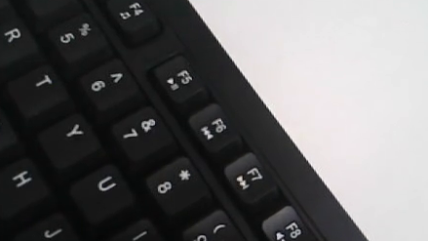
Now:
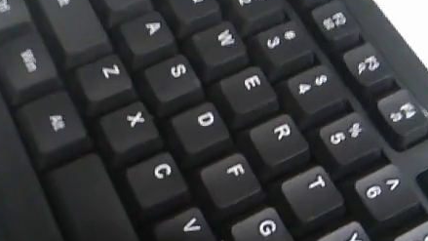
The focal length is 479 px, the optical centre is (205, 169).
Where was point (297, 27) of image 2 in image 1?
out of view
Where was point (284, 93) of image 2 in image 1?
[19, 0]
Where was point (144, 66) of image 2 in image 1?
out of view
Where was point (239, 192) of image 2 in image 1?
out of view
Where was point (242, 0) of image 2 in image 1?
out of view
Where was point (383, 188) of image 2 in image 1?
[107, 81]
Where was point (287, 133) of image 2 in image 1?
[18, 37]
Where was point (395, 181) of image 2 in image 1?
[119, 74]
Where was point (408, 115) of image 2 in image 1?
[136, 14]
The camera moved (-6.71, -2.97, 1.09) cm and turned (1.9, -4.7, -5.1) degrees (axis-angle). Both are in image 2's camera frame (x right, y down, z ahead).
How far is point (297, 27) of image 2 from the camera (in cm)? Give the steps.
Match in image 1: out of view, so can't triangulate
Depth by eye ≈ 16.0 cm
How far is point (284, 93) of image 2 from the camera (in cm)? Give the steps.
Match in image 1: (19, 0)
Lens distortion: small
With the camera's turn undone = (19, 0) rotated by (-1.9, 4.7, 5.1) degrees = (79, 8)
Parallax in x = 79 - 284 = -205 px
Pixels from centre = 79 - 205 = -126 px
Depth = (focal length * move right - pixels from centre * move ahead) / parallax = (479 * (-6.71) - (-126) * 1.09) / (-205) = (-3214.09 - (-137.34)) / (-205) = -3076.75 / (-205) = 15.0 cm
